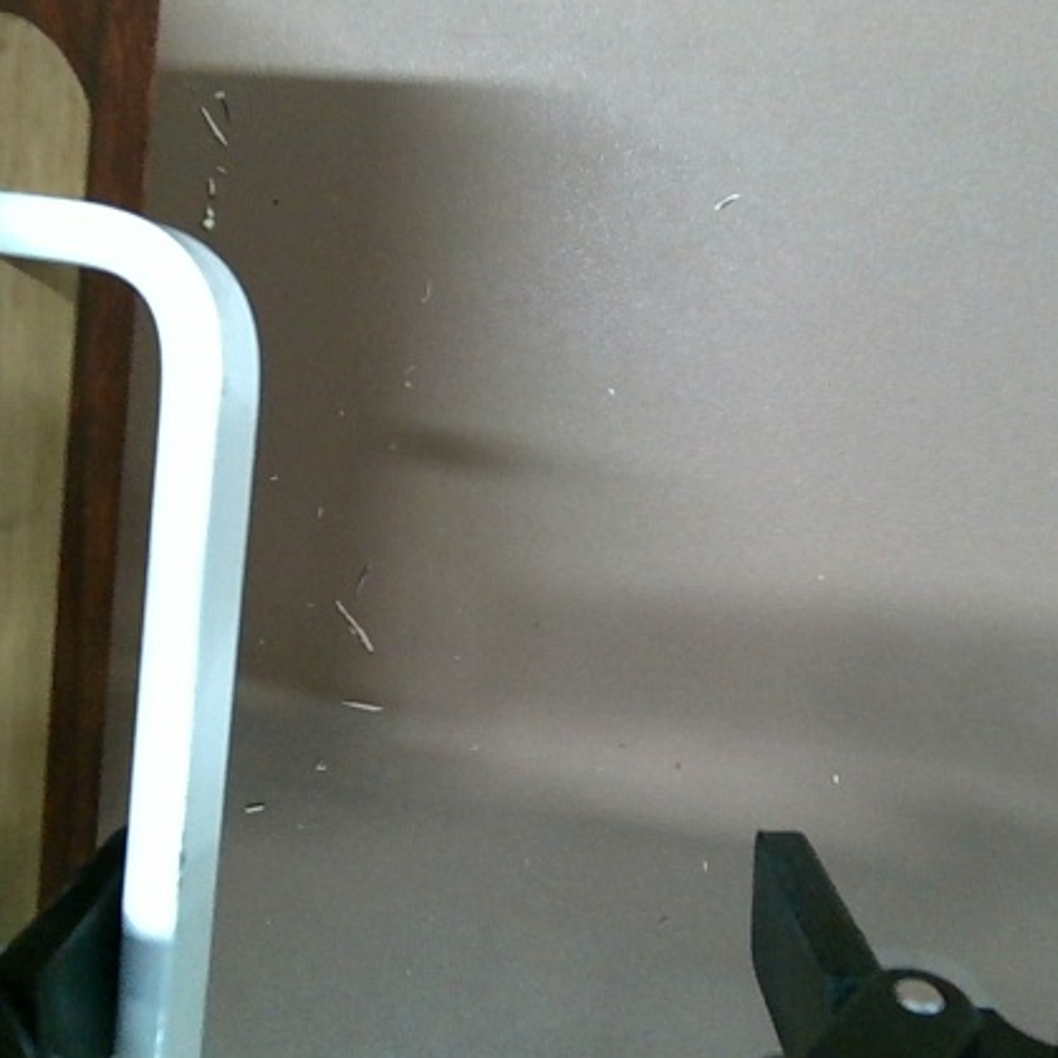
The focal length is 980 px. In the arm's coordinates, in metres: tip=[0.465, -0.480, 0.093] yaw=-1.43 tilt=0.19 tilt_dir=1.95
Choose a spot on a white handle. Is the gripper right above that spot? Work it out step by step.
White handle: at (195, 296)
Going straight down, the gripper lands at: (563, 665)
Error right in the image ≈ -0.017 m
Error up in the image ≈ 0.090 m
Image right, in the arm's axes = (cos(yaw), sin(yaw)) = (cos(-1.43), sin(-1.43)) = (0.140, -0.990)
Image up, in the arm's axes = (-sin(yaw), cos(yaw)) = (0.990, 0.140)
Move = error right × image right + error up × image up = -0.017 × (0.140, -0.990) + 0.090 × (0.990, 0.140) = (0.087, 0.029) m
New position = tip + move = (0.465, -0.480) + (0.087, 0.029) = (0.552, -0.451) m
Length of the move = √(0.087² + 0.029²) = 0.092 m
Lined up (within 0.02 m)? 0.092 ≥ 0.02, so no
